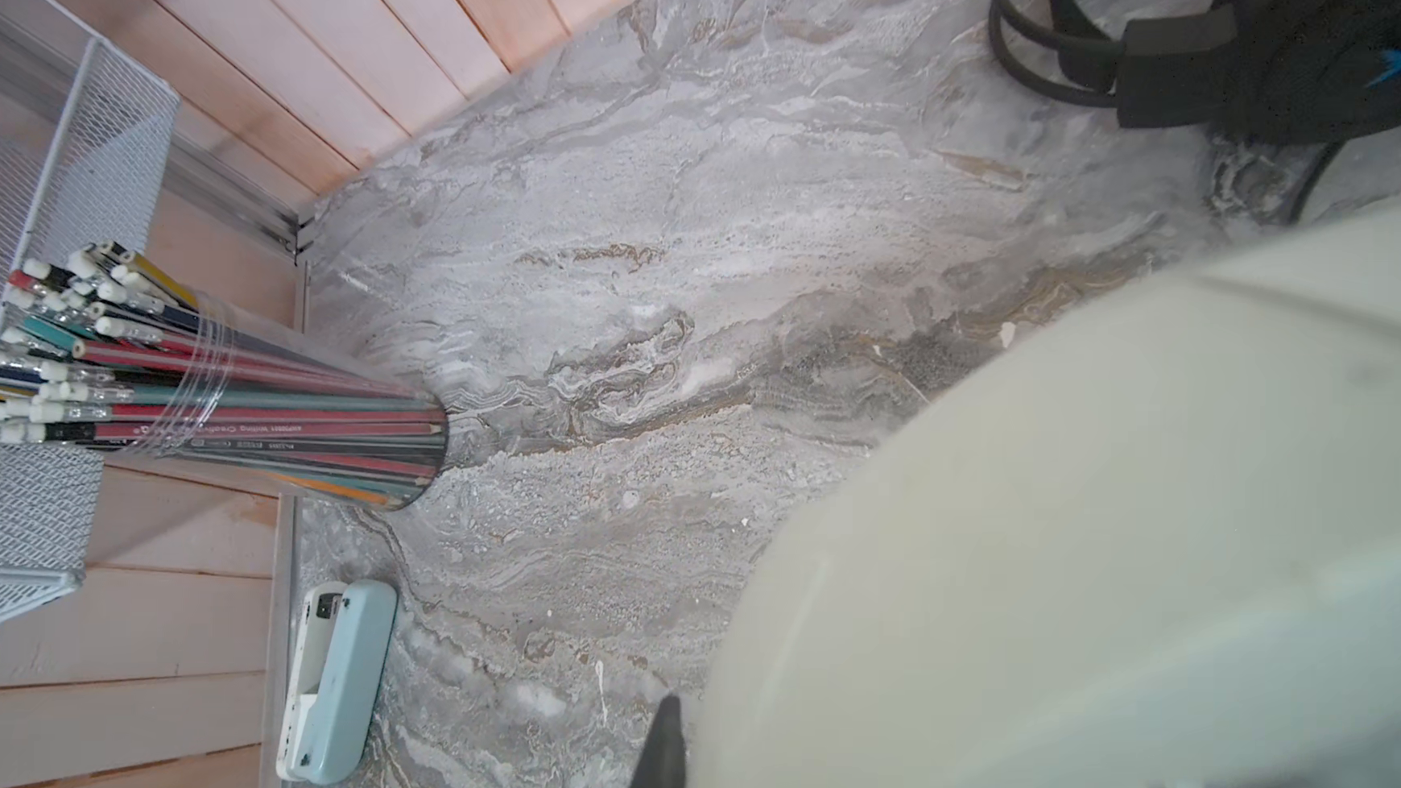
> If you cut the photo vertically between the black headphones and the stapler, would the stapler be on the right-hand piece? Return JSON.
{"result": "no"}
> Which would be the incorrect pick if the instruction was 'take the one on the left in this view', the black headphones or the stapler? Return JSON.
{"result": "the black headphones"}
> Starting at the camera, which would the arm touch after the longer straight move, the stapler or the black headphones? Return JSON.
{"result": "the stapler"}
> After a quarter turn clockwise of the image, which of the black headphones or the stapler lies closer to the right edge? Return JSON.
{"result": "the black headphones"}
